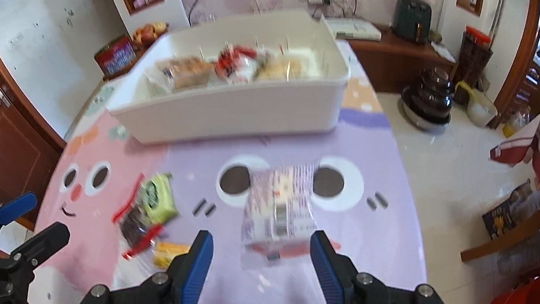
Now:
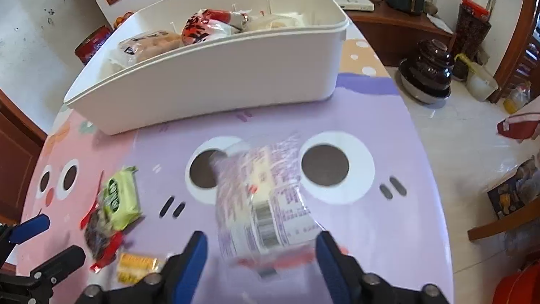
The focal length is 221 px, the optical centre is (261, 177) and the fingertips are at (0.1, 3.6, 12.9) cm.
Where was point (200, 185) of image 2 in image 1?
[228, 192]
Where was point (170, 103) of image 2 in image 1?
[206, 125]
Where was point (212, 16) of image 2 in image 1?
[241, 53]
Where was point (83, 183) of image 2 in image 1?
[115, 182]
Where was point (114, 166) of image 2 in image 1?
[149, 171]
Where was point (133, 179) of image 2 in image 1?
[169, 183]
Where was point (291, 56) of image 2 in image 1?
[305, 100]
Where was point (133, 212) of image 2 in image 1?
[170, 209]
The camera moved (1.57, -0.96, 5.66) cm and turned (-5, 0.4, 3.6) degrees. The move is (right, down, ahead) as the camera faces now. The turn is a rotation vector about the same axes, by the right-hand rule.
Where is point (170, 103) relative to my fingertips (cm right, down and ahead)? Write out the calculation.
Match in image 1: (206, 125)
Lens distortion: too large to triangulate
Depth ≈ 19.9 cm
Right of the camera ≈ -9.0 cm
Down from the camera ≈ -7.4 cm
From the fingertips = (right, down, depth) − fingertips = (-9.0, -7.4, 19.9) − (0.1, 3.6, 12.9) = (-9.1, -11.0, 7.0) cm
Would closing now pinch that exact spot? no
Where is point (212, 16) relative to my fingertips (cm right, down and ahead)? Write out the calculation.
Match in image 1: (241, 53)
Lens distortion: too large to triangulate
Depth ≈ 20.8 cm
Right of the camera ≈ -5.8 cm
Down from the camera ≈ -19.3 cm
From the fingertips = (right, down, depth) − fingertips = (-5.8, -19.3, 20.8) − (0.1, 3.6, 12.9) = (-5.9, -22.9, 7.9) cm
Would closing now pinch that exact spot? no
